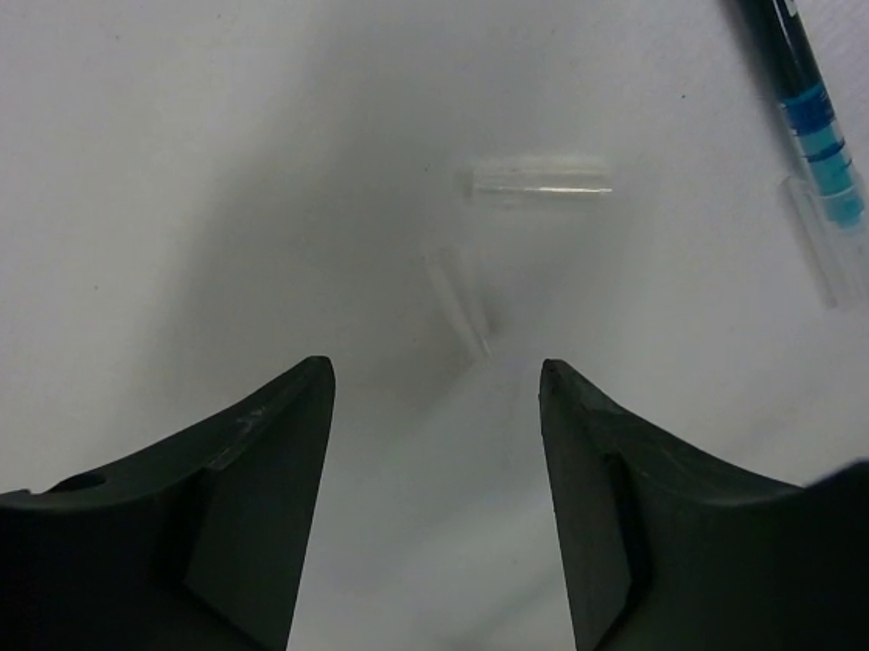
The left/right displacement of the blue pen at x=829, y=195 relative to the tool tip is 93 millimetres right.
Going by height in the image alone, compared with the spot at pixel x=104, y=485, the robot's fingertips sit higher.
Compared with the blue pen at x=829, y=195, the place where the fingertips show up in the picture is lower.
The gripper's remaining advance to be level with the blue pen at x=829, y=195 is 27 millimetres.
